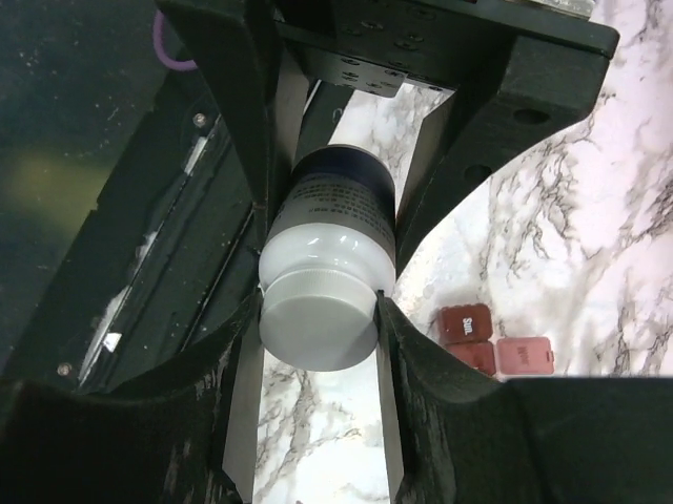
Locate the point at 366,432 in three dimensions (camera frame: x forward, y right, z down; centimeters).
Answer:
(33.5, 2.2, 14.5)

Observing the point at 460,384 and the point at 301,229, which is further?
the point at 301,229

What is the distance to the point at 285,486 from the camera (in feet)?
1.08

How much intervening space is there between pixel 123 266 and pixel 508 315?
33.1 centimetres

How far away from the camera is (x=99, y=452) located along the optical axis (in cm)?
4.3

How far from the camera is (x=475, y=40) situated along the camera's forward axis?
91 millimetres

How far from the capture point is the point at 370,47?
114mm

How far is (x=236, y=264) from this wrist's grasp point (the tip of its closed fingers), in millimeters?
223

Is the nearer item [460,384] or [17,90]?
[460,384]

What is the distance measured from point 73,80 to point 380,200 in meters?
0.36

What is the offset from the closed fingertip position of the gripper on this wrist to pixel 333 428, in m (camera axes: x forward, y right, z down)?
(0.186, 0.002, 0.123)

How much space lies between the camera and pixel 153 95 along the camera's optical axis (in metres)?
0.37

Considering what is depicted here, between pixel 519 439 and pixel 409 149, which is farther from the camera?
pixel 409 149

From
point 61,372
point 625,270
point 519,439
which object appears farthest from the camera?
point 625,270

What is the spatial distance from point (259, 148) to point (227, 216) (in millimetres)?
238

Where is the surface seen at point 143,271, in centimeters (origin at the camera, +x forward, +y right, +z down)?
(35.1, -16.7, 1.5)

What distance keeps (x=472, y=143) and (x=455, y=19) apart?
0.111 feet

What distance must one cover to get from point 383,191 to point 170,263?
0.25 meters

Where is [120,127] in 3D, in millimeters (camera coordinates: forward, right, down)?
(368, -197, -114)

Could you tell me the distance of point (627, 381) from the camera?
0.03m

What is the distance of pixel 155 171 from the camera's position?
0.36m

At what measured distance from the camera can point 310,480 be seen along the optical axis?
329 millimetres

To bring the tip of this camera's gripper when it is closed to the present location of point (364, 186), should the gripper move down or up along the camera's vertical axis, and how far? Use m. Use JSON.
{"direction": "up", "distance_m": 0.045}

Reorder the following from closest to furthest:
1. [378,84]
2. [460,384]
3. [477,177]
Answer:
1. [460,384]
2. [477,177]
3. [378,84]

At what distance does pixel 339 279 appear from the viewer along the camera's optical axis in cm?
12.7

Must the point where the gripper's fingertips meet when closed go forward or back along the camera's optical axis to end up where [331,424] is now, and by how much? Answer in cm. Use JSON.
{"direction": "forward", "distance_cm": 18.6}

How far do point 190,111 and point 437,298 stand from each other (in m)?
0.28
